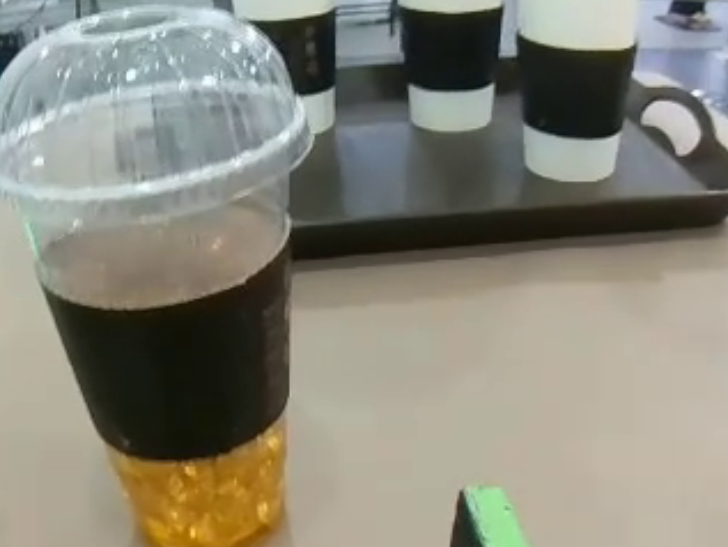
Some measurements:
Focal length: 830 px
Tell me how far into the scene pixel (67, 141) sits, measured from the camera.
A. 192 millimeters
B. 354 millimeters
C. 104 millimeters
A
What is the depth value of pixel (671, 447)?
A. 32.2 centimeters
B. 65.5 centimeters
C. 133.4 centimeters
A
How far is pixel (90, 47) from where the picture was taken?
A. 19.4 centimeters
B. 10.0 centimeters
A
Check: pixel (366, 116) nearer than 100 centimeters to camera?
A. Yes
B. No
A
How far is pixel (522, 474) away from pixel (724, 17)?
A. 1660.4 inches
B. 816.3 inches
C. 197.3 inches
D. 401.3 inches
C
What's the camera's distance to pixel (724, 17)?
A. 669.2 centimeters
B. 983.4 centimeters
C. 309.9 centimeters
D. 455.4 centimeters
D
